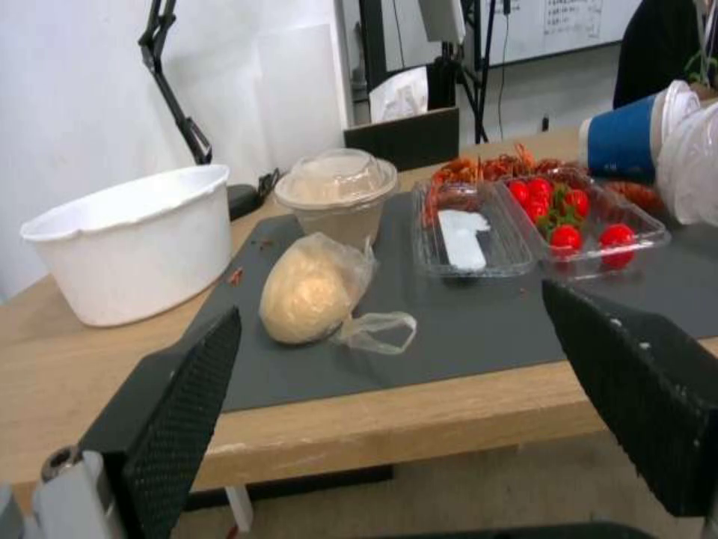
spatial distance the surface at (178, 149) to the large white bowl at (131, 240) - 20.6 in.
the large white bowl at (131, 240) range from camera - 14.4 in.
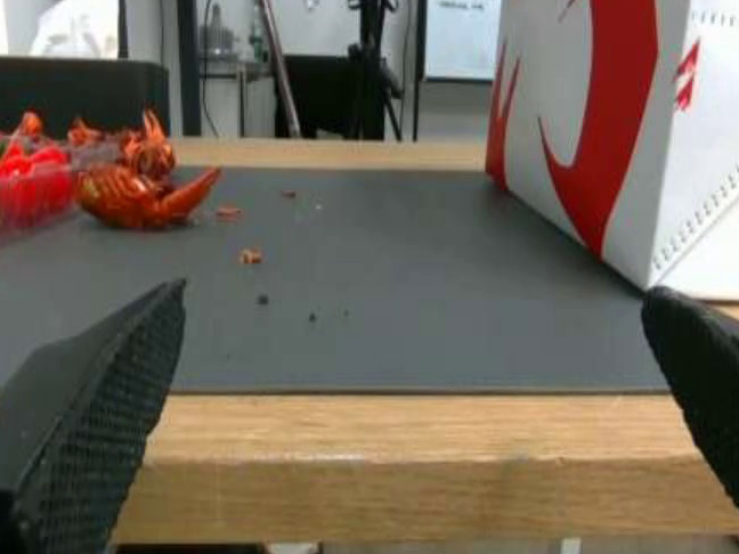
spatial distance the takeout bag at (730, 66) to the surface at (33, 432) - 10.9 in.
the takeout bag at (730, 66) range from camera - 9.5 in.
